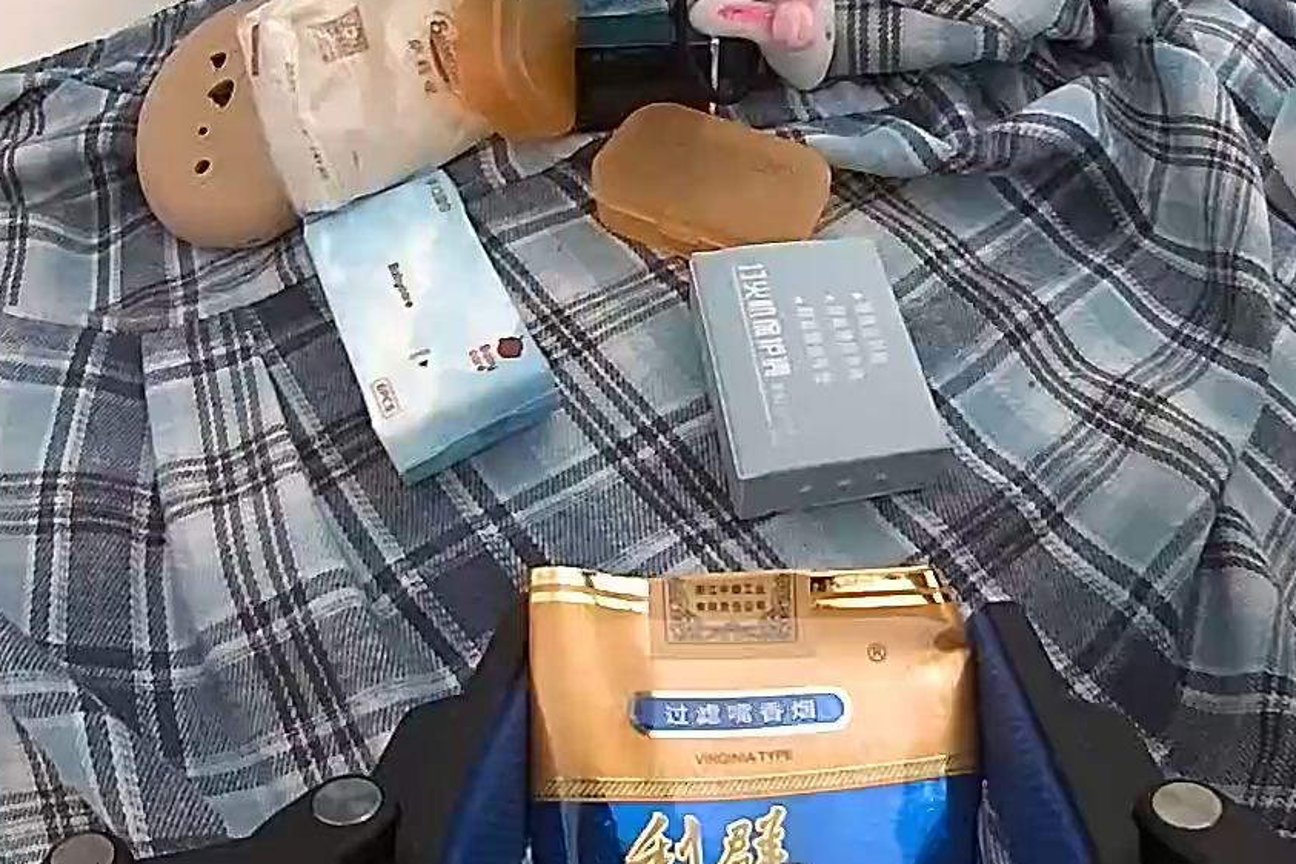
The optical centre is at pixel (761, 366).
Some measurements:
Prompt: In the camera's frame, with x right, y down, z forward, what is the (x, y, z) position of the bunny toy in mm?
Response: (1, -106, 257)

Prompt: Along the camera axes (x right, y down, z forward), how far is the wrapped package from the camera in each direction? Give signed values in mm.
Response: (-103, -70, 210)

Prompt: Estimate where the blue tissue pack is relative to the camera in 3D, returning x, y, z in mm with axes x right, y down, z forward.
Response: (-76, -12, 205)

